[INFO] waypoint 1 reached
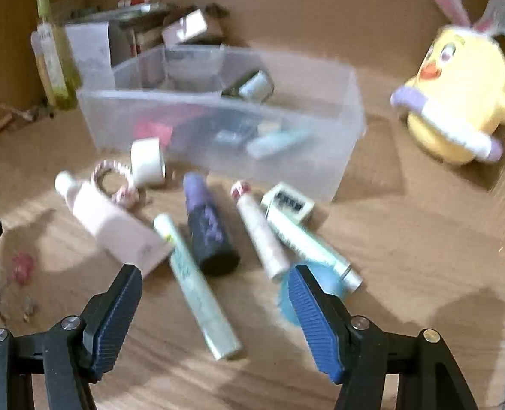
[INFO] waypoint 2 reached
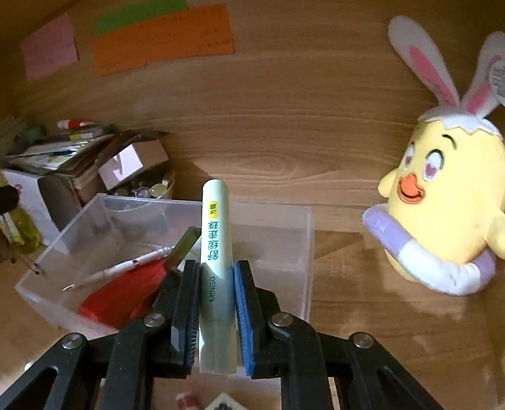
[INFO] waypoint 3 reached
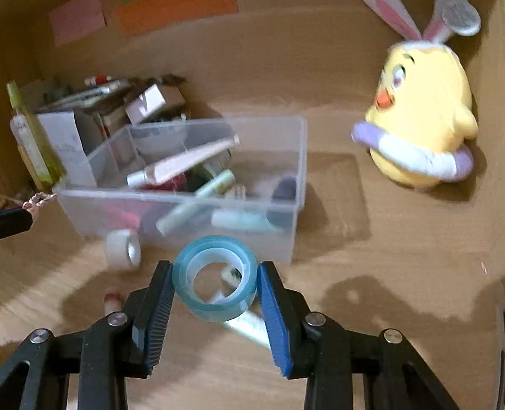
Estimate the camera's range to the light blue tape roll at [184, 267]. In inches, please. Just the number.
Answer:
4.6
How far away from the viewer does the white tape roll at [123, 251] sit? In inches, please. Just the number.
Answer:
8.6
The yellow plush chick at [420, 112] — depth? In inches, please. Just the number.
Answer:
8.7
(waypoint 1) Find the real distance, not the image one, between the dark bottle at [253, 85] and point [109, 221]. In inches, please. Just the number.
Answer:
8.1
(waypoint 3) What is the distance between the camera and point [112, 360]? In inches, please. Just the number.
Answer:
2.2
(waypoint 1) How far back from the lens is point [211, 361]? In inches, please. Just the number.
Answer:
5.1
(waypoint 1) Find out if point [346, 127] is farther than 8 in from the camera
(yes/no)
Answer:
no
